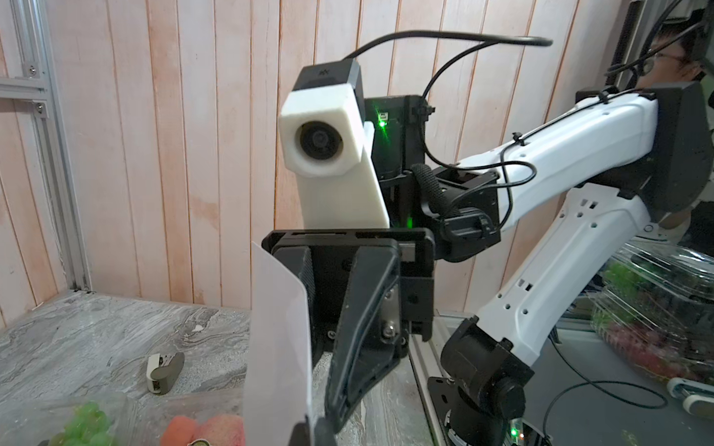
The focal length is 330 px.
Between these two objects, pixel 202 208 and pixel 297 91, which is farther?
pixel 202 208

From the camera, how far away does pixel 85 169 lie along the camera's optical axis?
615 millimetres

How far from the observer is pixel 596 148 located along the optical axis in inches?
13.87

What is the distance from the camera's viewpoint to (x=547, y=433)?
47.0 cm

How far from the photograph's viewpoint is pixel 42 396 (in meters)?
0.384

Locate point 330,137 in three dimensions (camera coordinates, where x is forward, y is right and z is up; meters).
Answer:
(0.155, -0.014, 0.036)

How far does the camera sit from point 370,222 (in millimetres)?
199

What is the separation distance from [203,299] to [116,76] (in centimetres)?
44.7

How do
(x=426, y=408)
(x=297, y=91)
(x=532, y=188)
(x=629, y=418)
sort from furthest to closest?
(x=629, y=418) → (x=426, y=408) → (x=532, y=188) → (x=297, y=91)

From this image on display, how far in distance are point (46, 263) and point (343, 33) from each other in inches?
28.07

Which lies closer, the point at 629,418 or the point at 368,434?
the point at 368,434

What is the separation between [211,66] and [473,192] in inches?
20.89

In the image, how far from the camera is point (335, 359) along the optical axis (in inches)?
5.29

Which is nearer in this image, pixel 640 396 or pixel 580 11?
pixel 640 396

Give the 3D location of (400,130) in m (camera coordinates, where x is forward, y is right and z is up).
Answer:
(0.243, 0.027, 0.059)

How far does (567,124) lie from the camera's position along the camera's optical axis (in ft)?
1.203

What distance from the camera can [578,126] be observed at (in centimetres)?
34.9

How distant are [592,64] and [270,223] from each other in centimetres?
62.1

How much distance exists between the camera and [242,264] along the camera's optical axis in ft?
2.240

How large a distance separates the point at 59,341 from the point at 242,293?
0.327m

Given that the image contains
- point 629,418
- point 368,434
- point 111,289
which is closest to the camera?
point 368,434

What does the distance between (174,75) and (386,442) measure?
0.662m

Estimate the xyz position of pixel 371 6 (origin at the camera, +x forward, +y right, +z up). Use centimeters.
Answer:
(59.1, 1.7, 33.8)
